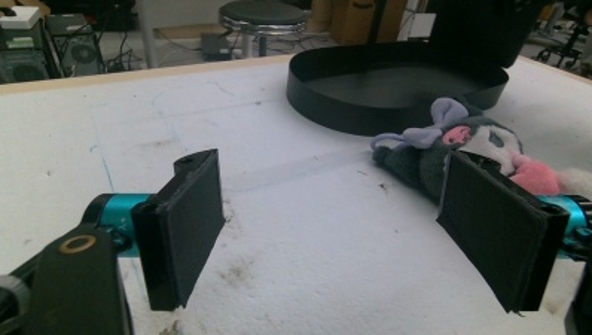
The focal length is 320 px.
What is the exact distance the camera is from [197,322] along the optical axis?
15.0 cm

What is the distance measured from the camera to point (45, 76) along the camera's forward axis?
1166 mm

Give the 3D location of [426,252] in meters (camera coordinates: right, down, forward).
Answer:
(0.080, 0.052, 0.195)

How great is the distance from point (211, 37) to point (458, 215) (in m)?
2.391

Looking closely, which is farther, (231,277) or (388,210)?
(388,210)

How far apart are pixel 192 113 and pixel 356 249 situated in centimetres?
19.4

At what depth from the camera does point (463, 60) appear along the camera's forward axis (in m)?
0.445

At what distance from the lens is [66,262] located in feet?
0.191

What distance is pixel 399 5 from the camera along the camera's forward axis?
2287 mm

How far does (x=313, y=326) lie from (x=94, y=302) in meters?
0.123

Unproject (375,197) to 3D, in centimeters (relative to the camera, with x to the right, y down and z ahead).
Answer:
(5.7, 2.1, 23.1)

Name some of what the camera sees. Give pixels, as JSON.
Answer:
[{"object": "plush", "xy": [463, 148]}]

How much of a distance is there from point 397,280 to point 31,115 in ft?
1.017

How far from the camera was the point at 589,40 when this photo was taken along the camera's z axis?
8.013 ft

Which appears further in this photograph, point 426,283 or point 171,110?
point 171,110

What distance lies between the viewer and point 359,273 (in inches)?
7.05

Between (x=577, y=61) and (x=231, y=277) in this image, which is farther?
(x=577, y=61)

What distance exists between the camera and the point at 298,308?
0.159 m
